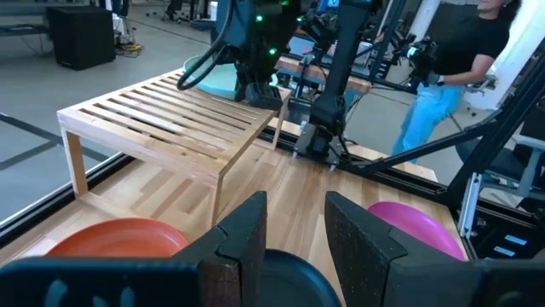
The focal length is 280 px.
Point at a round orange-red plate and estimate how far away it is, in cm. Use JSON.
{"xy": [122, 237], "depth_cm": 41.8}
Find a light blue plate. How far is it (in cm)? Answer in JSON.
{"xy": [226, 73], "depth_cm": 66.3}
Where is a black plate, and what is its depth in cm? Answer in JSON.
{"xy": [294, 285], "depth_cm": 42.4}
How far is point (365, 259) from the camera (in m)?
0.071
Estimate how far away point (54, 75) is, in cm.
279.8
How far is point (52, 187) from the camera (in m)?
1.557
